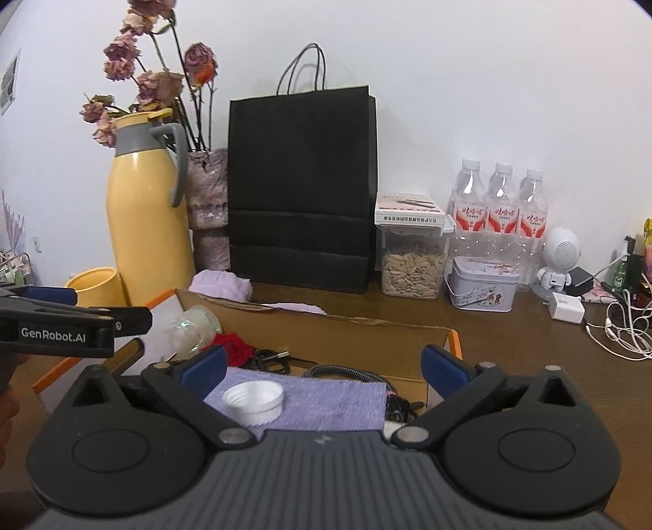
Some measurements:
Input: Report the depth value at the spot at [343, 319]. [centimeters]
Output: 29.1 centimeters
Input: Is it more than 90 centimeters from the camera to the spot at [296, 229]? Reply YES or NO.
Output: NO
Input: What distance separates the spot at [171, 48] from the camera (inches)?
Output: 20.3 inches
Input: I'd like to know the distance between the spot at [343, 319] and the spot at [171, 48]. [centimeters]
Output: 74.1 centimeters
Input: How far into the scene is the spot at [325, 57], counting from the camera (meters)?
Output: 0.467 meters
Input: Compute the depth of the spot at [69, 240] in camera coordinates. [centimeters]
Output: 88.3 centimeters
